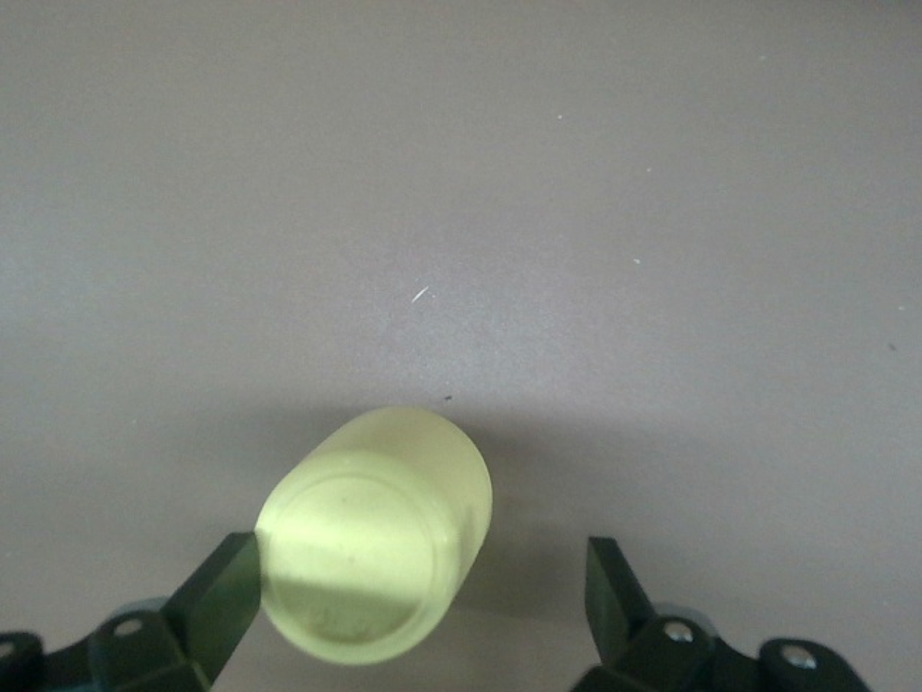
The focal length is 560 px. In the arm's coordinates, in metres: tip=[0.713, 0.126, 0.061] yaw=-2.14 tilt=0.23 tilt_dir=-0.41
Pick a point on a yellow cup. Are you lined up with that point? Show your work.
Yellow cup: pixel (376, 548)
Where the gripper would land: (427, 551)
Offset right in the image ≈ -0.012 m
Offset up in the image ≈ 0.005 m
Image right, in the arm's axes = (cos(yaw), sin(yaw)) = (cos(-2.14), sin(-2.14)) = (-0.539, -0.842)
Image up, in the arm's axes = (-sin(yaw), cos(yaw)) = (0.842, -0.539)
Move = offset right × image right + offset up × image up = -0.012 × (-0.539, -0.842) + 0.005 × (0.842, -0.539) = (0.011, 0.007) m
Target = tip + move = (0.713, 0.126) + (0.011, 0.007) = (0.724, 0.133) m
Length of the move = √(0.011² + 0.007²) = 0.013 m
Lined up (within 0.02 m)? 0.013 < 0.02, so yes
